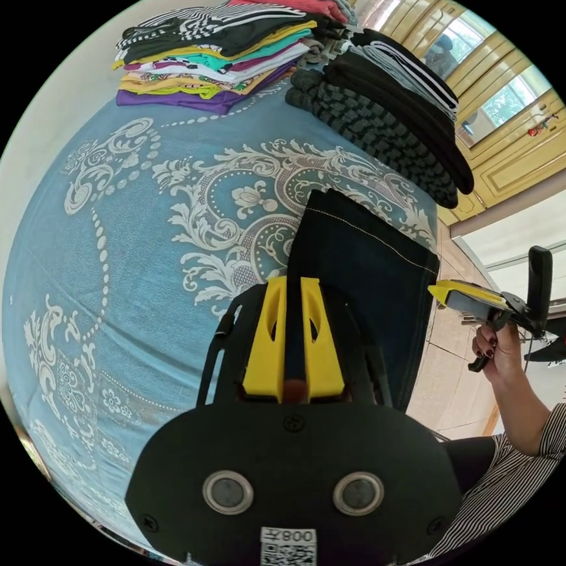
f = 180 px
Operator: So how far away from us is the black jeans at pixel [362, 274] in this picture in centimeters? Number only.
Robot: 29.0
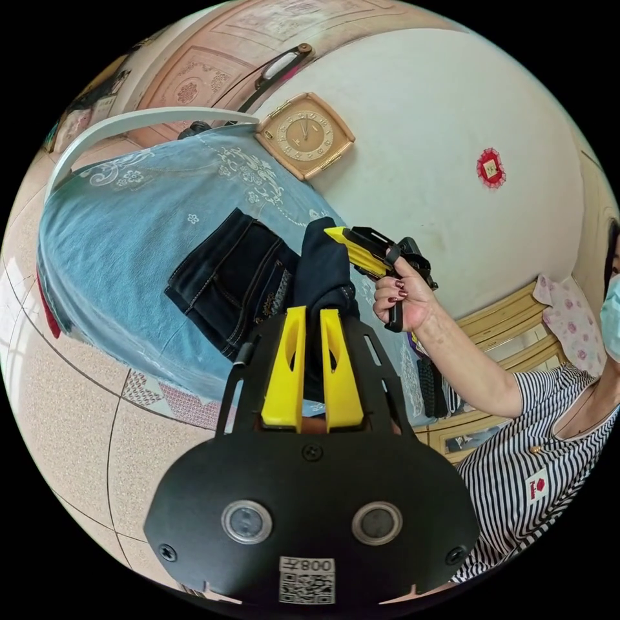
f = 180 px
Operator: So how far away from us is the black jeans at pixel [239, 277] in this picture in centimeters? Number only.
Robot: 32.6
